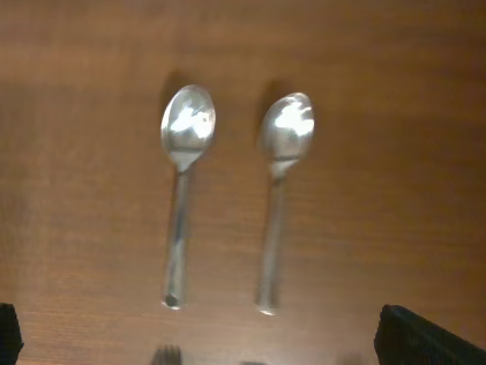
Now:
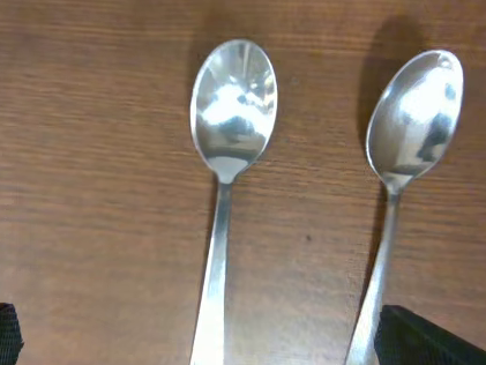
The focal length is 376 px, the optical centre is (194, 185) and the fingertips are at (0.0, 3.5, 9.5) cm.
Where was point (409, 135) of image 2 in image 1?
[280, 139]
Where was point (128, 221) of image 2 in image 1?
[123, 194]
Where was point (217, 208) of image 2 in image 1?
[178, 185]
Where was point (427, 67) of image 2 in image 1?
[290, 102]
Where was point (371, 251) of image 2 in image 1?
[268, 209]
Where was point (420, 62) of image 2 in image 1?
[287, 100]
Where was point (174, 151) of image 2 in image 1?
[152, 153]
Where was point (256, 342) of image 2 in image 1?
[203, 270]
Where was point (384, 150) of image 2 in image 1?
[268, 148]
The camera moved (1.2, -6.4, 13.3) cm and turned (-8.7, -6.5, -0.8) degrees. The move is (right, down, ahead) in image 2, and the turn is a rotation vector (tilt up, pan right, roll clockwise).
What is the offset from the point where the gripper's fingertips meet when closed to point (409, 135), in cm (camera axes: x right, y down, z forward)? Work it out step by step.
Match in image 1: (280, 139)
Lens distortion: small
With the camera's turn undone = (280, 139) rotated by (8.7, 6.5, 0.8) degrees = (331, 78)
Parallax in x = 331 - 409 = -78 px
Pixels from centre = 331 - 194 = 137 px
Depth = (focal length × move right - pixels from centre × move ahead) / parallax = (376 × 1.2 - 137 × 13.3) / (-78) = (451.2 - 1822.1) / (-78) = -1370.9 / (-78) = 17.6 cm
Right of the camera = (x - centre x) × depth / focal length = (409 - 194) × 17.6 / 376 = 10.1 cm
Down from the camera = (y - centre y) × depth / focal length = (135 - 185) × 17.6 / 376 = -2.3 cm
From the fingertips = (right, down, depth) - fingertips = (10.1, -2.3, 17.6) - (0.0, 3.5, 9.5) = (10.1, -5.8, 8.1) cm
Would closing now pinch that exact spot? no
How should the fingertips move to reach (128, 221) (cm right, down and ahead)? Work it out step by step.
Match in image 1: (123, 194)
Lens distortion: small
With the camera's turn undone = (123, 194) rotated by (8.7, 6.5, 0.8) degrees = (166, 136)
Parallax in y = 136 - 221 = -85 px
Pixels from centre = 136 - 185 = -49 px
Depth = (focal length × move down - pixels from centre × move ahead) / parallax = (376 × (-6.4) - (-49) × 13.3) / (-85) = (-2406.4 - (-651.7)) / (-85) = -1754.7 / (-85) = 20.6 cm
Right of the camera = (x - centre x) × depth / focal length = (128 - 194) × 20.6 / 376 = -3.6 cm
Down from the camera = (y - centre y) × depth / focal length = (221 - 185) × 20.6 / 376 = 2.0 cm
From the fingertips = (right, down, depth) - fingertips = (-3.6, 2.0, 20.6) - (0.0, 3.5, 9.5) = (-3.6, -1.5, 11.1) cm
Would closing now pinch that exact spot? no
